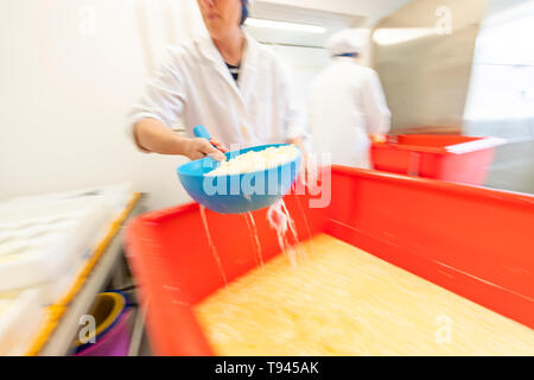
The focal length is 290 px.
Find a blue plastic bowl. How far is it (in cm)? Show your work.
Position in the image: (237, 184)
Opposite edges: (184, 187), (294, 181)
Span in the image = sqrt((294 - 184)^2 + (187 - 181)^2) = 110 px
Real span ≈ 27.2 cm
Distance from the camera = focal length * real span / span in the image = 290 * 27.2 / 110 = 71.7 cm
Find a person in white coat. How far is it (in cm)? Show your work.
Position in the image: (347, 105)
Opposite edges: (344, 30), (348, 165)
Span in the image = sqrt((348 - 344)^2 + (165 - 30)^2) = 135 px
Real span ≈ 81.4 cm
Distance from the camera = focal length * real span / span in the image = 290 * 81.4 / 135 = 174.9 cm
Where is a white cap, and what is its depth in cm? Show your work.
Position in the image: (345, 42)
Opposite edges: (325, 46), (363, 38)
Span in the image = sqrt((363 - 325)^2 + (46 - 38)^2) = 39 px
Real span ≈ 23.0 cm
Distance from the camera = focal length * real span / span in the image = 290 * 23.0 / 39 = 171.0 cm
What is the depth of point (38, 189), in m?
1.489
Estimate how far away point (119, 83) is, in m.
1.545
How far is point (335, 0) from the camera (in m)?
2.231
